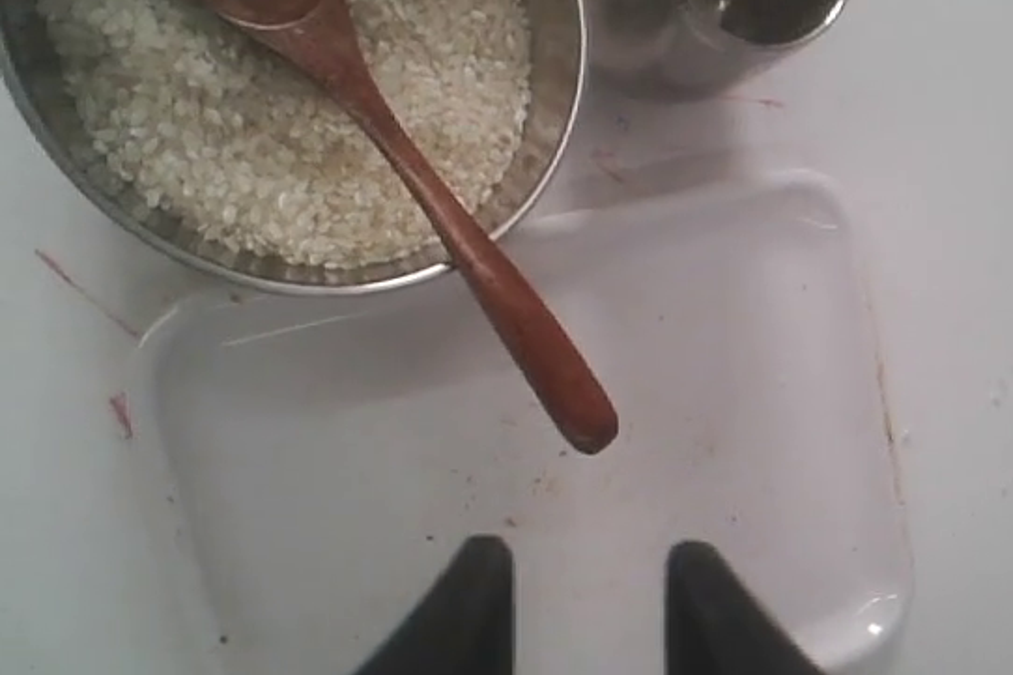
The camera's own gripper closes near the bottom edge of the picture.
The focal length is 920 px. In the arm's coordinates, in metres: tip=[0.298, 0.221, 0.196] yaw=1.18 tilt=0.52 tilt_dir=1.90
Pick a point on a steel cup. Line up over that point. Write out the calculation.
Steel cup: pixel (673, 53)
Going straight down, the gripper lands at: (344, 478)
Error right in the image ≈ 0.088 m
Error up in the image ≈ 0.135 m
Image right, in the arm's axes = (cos(yaw), sin(yaw)) = (cos(1.18), sin(1.18)) = (0.381, 0.925)
Image up, in the arm's axes = (-sin(yaw), cos(yaw)) = (-0.925, 0.381)
Move = error right * image right + error up * image up = 0.088 * (0.381, 0.925) + 0.135 * (-0.925, 0.381) = (-0.091, 0.133) m
Goal = tip + move = (0.298, 0.221) + (-0.091, 0.133) = (0.207, 0.354) m
Distance to move = sqrt((-0.091)^2 + 0.133^2) = 0.161 m
Already lined up (within 0.02 m)? 0.161 >= 0.02, so no
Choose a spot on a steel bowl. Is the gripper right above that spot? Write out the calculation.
Steel bowl: pixel (546, 148)
Going straight down, the gripper lands at: (344, 478)
Error right in the image ≈ 0.043 m
Error up in the image ≈ 0.098 m
Image right, in the arm's axes = (cos(yaw), sin(yaw)) = (cos(1.18), sin(1.18)) = (0.381, 0.925)
Image up, in the arm's axes = (-sin(yaw), cos(yaw)) = (-0.925, 0.381)
Move = error right * image right + error up * image up = 0.043 * (0.381, 0.925) + 0.098 * (-0.925, 0.381) = (-0.074, 0.077) m
Goal = tip + move = (0.298, 0.221) + (-0.074, 0.077) = (0.224, 0.298) m
Distance to move = sqrt((-0.074)^2 + 0.077^2) = 0.107 m
Lined up (within 0.02 m)? 0.107 >= 0.02, so no
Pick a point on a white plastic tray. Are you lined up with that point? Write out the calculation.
White plastic tray: pixel (767, 460)
Going straight down, the gripper lands at: (344, 478)
Error right in the image ≈ 0.166 m
Error up in the image ≈ 0.002 m
Image right, in the arm's axes = (cos(yaw), sin(yaw)) = (cos(1.18), sin(1.18)) = (0.381, 0.925)
Image up, in the arm's axes = (-sin(yaw), cos(yaw)) = (-0.925, 0.381)
Move = error right * image right + error up * image up = 0.166 * (0.381, 0.925) + 0.002 * (-0.925, 0.381) = (0.061, 0.154) m
Goal = tip + move = (0.298, 0.221) + (0.061, 0.154) = (0.359, 0.375) m
Distance to move = sqrt(0.061^2 + 0.154^2) = 0.166 m
Lined up (within 0.02 m)? 0.166 >= 0.02, so no
